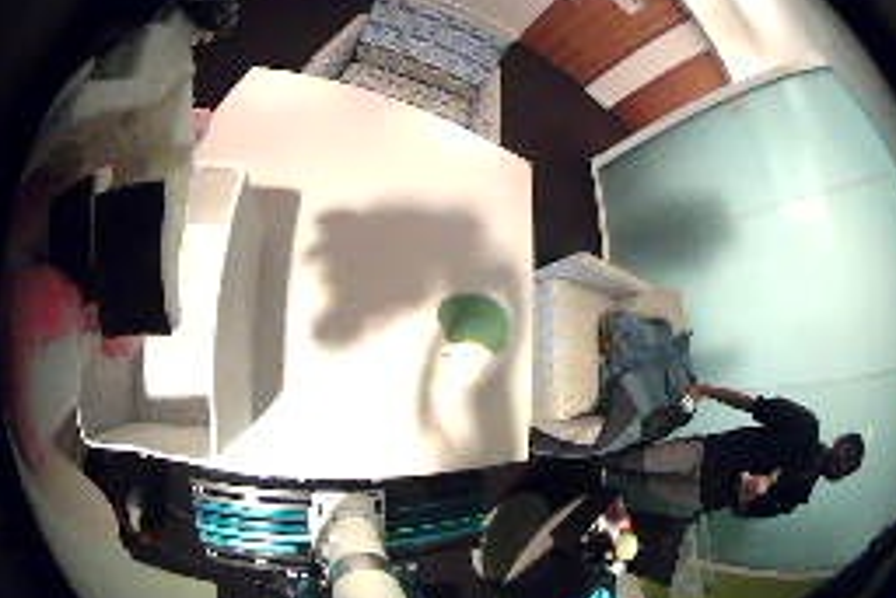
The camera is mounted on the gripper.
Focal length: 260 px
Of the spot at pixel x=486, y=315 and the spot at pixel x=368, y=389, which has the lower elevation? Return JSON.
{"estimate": "spot at pixel x=368, y=389"}
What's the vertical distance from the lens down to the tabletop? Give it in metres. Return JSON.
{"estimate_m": 0.450}
